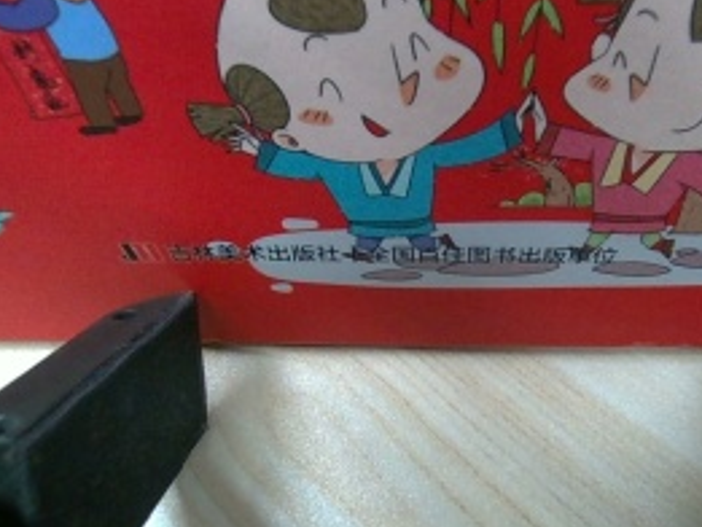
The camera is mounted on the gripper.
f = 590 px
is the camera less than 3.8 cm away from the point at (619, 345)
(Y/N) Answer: N
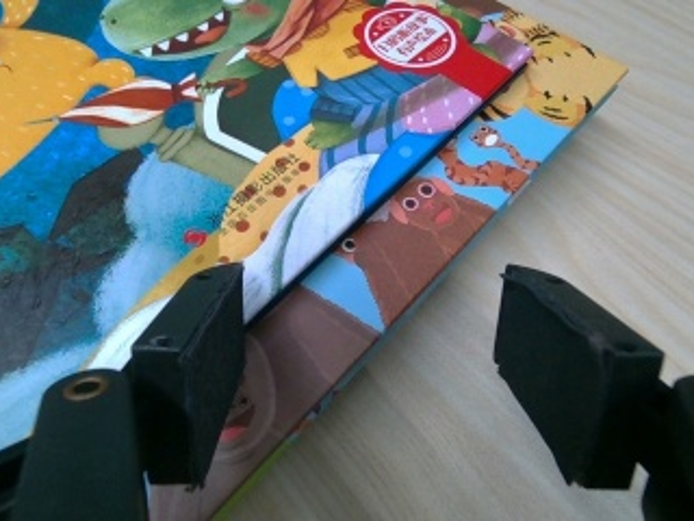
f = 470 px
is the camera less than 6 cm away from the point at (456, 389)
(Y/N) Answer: N
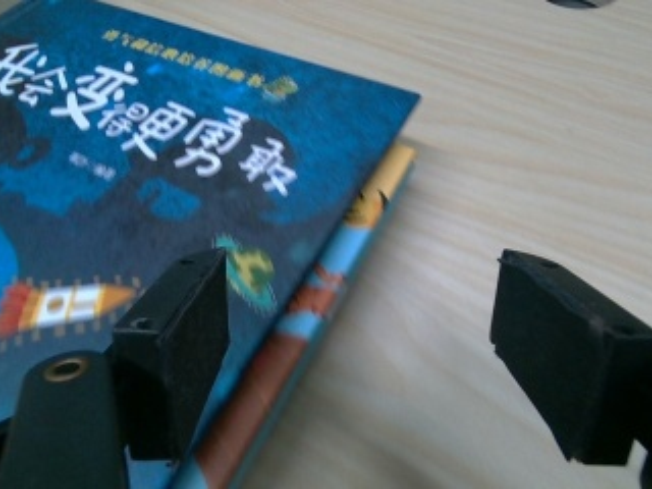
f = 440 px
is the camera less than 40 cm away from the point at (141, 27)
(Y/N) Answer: Y
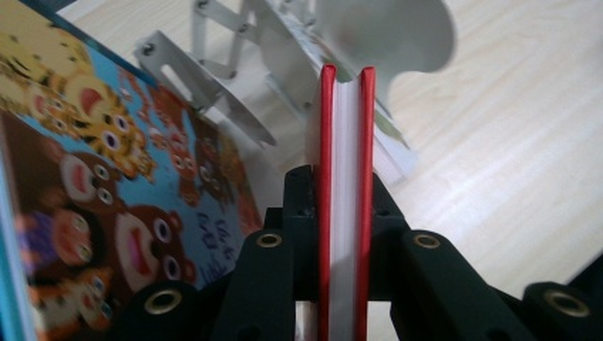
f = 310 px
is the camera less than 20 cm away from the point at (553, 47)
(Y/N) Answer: N
